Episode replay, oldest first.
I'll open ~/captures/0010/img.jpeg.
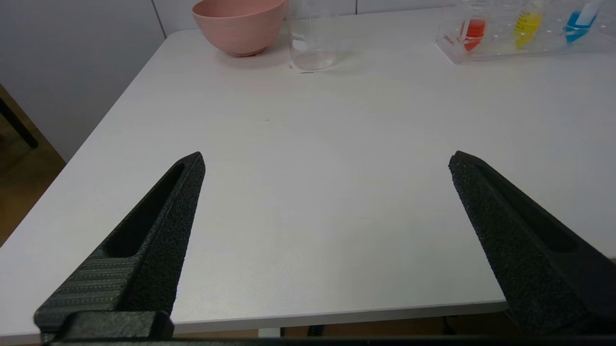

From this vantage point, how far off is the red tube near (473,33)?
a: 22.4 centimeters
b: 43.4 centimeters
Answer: b
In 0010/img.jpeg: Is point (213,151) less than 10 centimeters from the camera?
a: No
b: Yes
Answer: a
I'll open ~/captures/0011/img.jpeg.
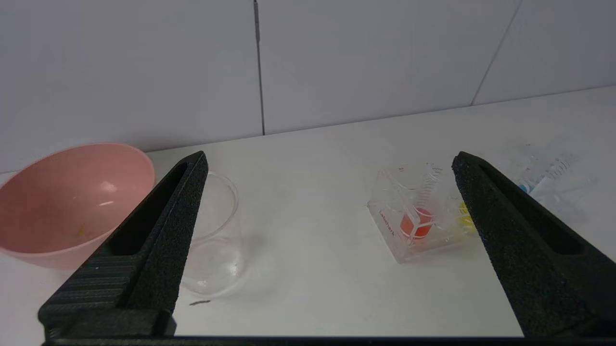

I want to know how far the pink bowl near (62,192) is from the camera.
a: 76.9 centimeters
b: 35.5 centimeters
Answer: b
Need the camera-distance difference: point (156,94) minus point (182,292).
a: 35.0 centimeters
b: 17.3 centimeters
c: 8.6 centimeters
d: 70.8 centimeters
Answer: c
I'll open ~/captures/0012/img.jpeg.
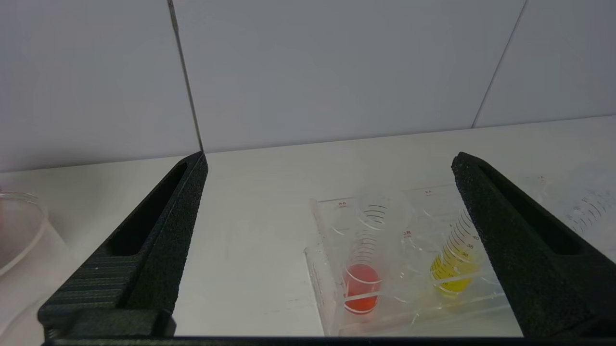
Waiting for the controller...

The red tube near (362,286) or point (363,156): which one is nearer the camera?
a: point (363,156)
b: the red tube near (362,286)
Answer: b
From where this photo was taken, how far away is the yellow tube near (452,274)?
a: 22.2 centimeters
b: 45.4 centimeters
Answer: a
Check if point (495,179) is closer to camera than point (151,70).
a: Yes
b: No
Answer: a
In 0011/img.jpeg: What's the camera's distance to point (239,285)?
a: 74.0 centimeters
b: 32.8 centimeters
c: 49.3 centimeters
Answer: b
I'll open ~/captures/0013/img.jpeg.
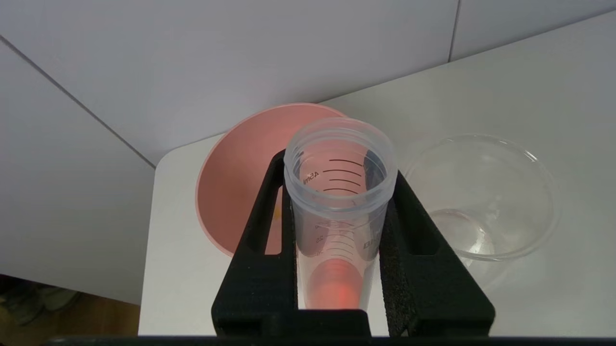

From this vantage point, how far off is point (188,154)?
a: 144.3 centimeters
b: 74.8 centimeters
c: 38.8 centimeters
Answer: c
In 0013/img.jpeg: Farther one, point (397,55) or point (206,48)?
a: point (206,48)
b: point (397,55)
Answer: b
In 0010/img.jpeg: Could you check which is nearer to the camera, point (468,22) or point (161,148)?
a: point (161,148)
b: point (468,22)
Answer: a
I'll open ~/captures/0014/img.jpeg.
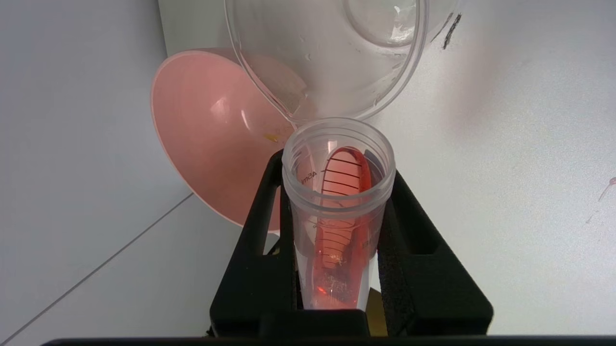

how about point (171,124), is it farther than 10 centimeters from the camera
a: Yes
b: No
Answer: a
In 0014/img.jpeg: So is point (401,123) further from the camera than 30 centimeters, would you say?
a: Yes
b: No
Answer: b
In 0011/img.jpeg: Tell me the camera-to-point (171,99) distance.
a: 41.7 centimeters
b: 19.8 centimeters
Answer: a
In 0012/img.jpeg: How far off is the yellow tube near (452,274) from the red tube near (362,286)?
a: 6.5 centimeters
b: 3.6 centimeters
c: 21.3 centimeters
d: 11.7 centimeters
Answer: a
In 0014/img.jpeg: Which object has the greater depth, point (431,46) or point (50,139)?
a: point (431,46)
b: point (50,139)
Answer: b
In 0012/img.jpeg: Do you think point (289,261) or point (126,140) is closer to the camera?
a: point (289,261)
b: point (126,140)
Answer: a
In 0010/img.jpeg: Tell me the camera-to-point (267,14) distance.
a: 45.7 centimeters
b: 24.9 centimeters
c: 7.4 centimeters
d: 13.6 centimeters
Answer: a
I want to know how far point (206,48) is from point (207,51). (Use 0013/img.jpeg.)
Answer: 0.3 centimeters
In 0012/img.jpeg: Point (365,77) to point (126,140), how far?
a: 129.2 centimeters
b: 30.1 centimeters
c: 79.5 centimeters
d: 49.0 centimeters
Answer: b
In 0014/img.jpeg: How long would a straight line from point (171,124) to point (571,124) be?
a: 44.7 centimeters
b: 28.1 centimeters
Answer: b
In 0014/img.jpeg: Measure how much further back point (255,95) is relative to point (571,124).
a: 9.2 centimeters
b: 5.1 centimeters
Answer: a
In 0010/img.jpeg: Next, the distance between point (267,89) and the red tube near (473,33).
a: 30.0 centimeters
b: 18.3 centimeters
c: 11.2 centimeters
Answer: a
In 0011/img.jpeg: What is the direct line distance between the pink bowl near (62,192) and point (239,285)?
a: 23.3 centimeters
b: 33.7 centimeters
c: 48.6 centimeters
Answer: a
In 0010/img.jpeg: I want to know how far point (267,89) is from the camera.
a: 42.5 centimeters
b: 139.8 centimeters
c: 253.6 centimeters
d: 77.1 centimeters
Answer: a
